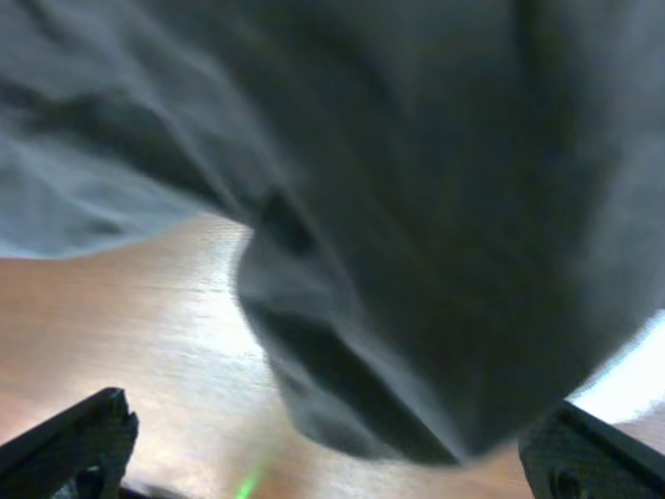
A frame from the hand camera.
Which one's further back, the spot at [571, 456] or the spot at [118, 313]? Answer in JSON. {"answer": "spot at [118, 313]"}
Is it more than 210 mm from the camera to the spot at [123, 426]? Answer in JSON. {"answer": false}
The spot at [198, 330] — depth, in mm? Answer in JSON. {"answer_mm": 258}
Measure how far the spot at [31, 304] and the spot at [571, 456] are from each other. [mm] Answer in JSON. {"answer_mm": 372}
